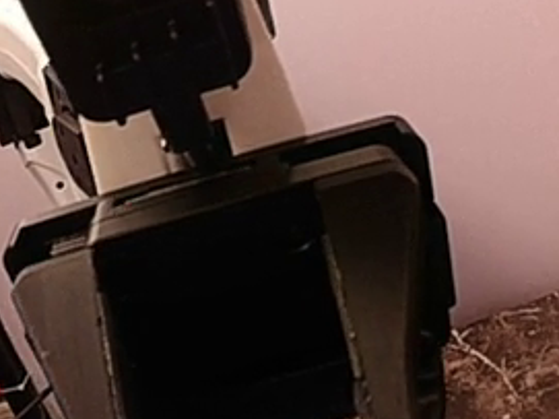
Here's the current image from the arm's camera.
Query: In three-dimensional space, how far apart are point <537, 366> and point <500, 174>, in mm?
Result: 214mm
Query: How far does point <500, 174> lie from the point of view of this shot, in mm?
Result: 719mm
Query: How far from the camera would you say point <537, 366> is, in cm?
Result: 60.3cm
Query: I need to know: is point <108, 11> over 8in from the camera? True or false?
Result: False
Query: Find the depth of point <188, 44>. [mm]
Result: 122mm
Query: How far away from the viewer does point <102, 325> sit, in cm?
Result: 13.0cm
